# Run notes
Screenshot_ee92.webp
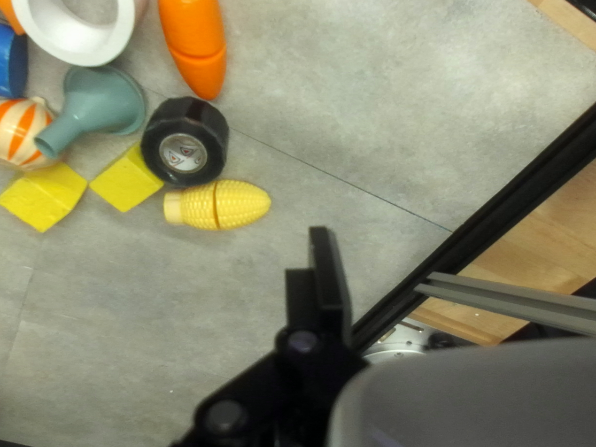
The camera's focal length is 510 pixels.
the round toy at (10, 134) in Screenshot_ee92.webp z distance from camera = 31 cm.
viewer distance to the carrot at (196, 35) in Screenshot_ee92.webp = 28 cm.
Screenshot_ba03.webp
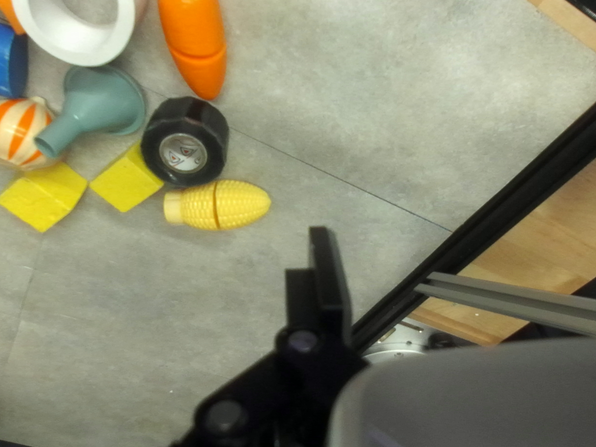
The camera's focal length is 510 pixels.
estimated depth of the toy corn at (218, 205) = 36 cm.
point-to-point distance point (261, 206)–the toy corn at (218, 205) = 3 cm.
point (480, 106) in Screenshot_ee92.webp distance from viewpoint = 34 cm.
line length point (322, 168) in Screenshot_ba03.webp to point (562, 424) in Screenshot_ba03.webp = 32 cm.
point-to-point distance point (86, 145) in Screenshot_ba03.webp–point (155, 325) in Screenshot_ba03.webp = 22 cm.
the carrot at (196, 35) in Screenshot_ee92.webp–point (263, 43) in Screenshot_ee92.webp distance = 5 cm.
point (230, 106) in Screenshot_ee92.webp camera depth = 34 cm.
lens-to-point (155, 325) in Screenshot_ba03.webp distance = 51 cm.
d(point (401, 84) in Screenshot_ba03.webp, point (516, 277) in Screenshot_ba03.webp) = 22 cm.
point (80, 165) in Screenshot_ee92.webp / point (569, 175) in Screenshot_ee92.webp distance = 35 cm.
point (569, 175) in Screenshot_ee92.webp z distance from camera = 35 cm.
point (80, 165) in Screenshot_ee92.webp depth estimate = 38 cm.
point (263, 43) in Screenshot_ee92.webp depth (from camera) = 32 cm.
